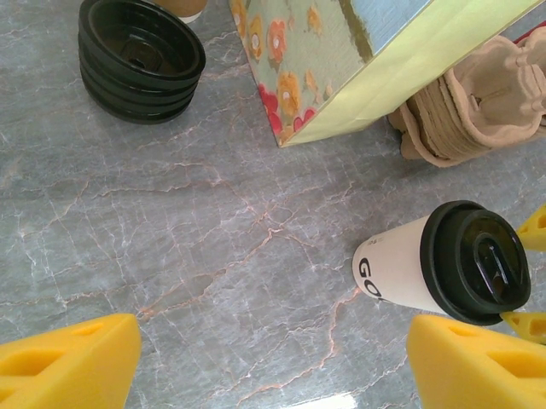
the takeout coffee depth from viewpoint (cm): 25.7
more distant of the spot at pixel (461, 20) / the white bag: no white bag in this image
